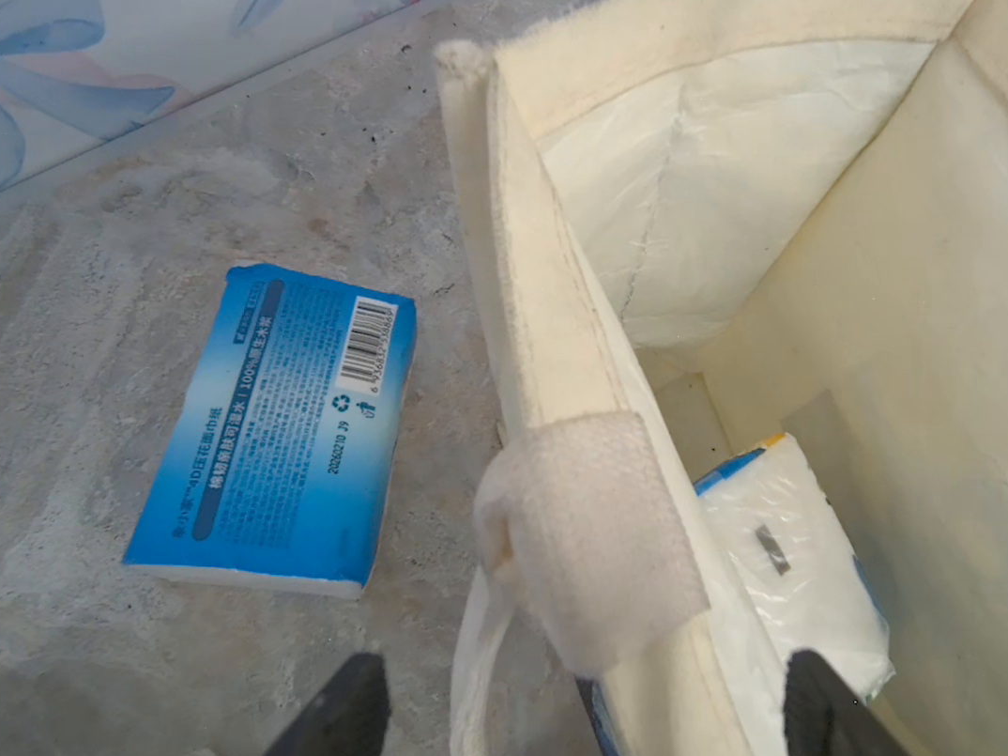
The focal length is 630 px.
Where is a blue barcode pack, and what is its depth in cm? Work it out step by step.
Position in the image: (267, 501)
Edge pixels: (182, 412), (391, 462)
Size in the image = √((391 − 182)² + (462 − 412)²) = 215 px
True size ≈ 8.9 cm
Distance from the camera = focal length × true size / size in the image = 630 × 8.9 / 215 = 26.1 cm
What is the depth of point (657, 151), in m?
0.189
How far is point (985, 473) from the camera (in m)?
0.205
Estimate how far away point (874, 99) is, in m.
0.191
